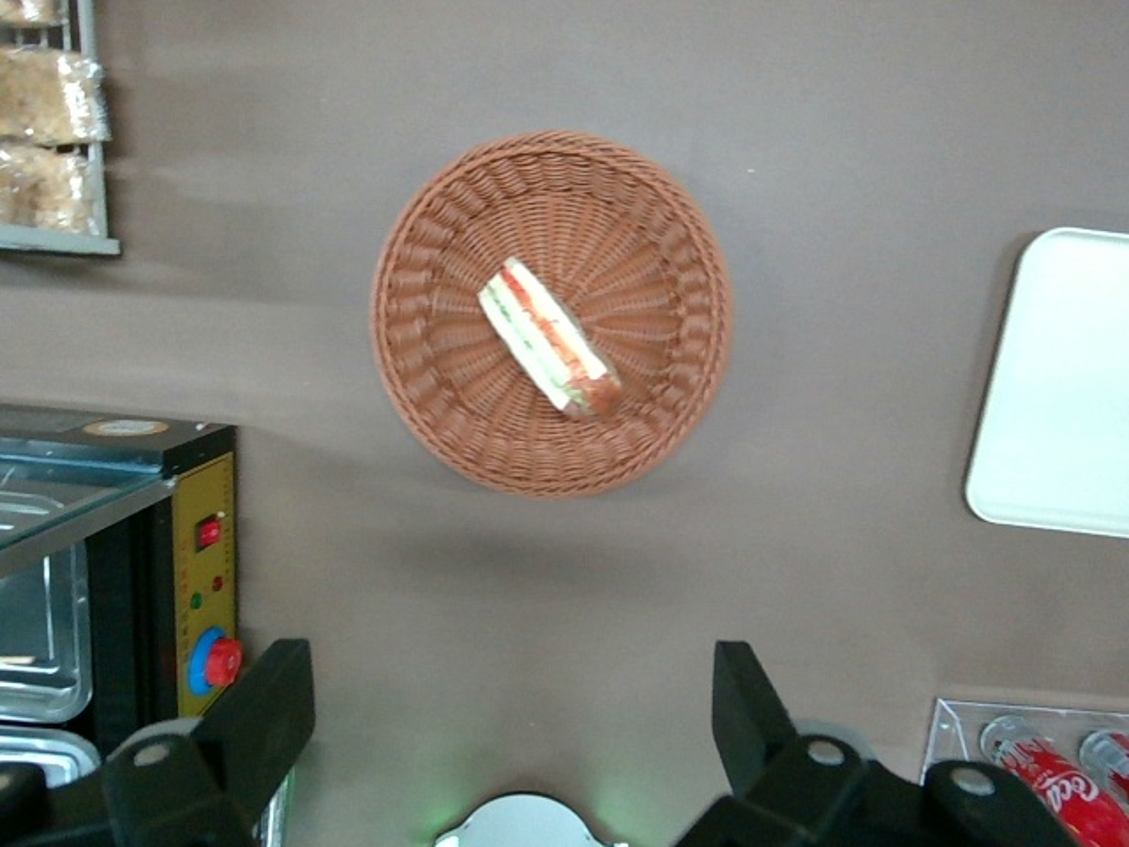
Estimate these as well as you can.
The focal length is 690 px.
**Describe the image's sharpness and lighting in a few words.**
Slightly soft focus, even indoor lighting

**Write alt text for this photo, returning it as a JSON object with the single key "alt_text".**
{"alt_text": "View from above of a sandwich in a round woven basket on a grey surface, with black gripper fingers at the bottom, an oven-like appliance at the left, a pale tray at the right and red Coca-Cola containers at the lower right."}

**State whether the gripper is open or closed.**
The gripper is open, with its two black fingers spread wide apart.

**Can you estimate how wide the white-bread triangular sandwich at (549, 336) actually is?**
51 mm

